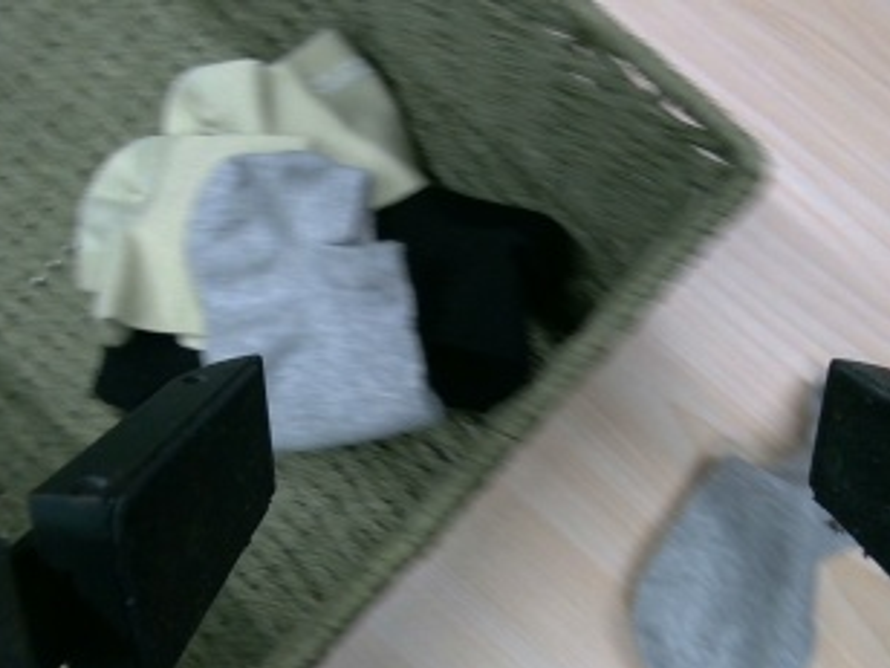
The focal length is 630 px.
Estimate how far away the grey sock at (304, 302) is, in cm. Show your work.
Physical span ~ 10.2 cm
Edge pixels: (269, 155), (337, 442)
Span in the image = sqrt((337 - 269)**2 + (442 - 155)**2) = 295 px
Distance from the camera = focal length * physical span / span in the image = 630 * 10.2 / 295 = 21.8 cm
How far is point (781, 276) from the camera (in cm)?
26.1
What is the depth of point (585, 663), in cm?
25.2
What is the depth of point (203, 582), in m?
0.074
